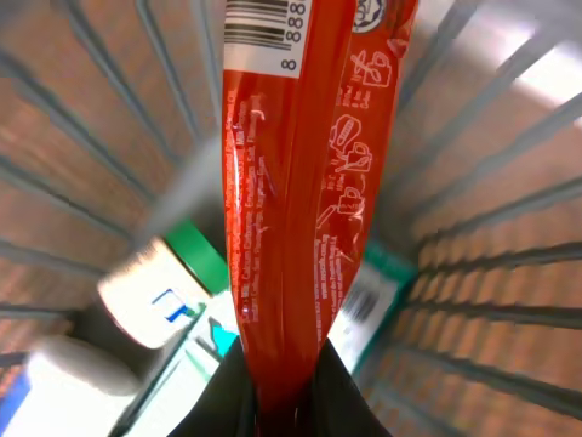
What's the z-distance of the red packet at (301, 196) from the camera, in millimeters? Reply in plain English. The camera sees the red packet at (301, 196) at a depth of 73 millimeters.
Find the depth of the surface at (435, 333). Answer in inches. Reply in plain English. Relative to the camera, the surface at (435, 333) sits at a depth of 10.8 inches.
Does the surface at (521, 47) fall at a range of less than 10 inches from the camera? yes
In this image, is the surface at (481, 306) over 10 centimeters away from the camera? yes
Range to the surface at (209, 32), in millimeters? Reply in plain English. In this image, the depth of the surface at (209, 32) is roughly 254 millimeters.
